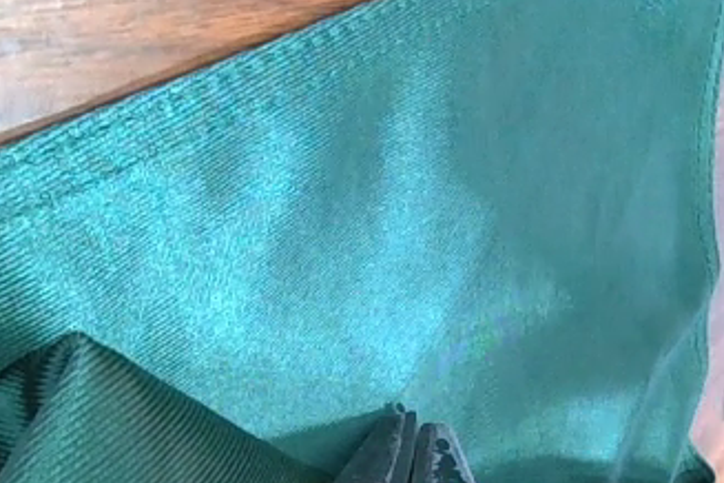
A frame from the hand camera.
(1) Gripper needs to go left or right to reach the green cloth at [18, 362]?
a) right
b) left
Solution: b) left
(2) Compute the depth of the green cloth in camera coordinates.
a) 3.7 inches
b) 6.9 inches
Solution: a) 3.7 inches
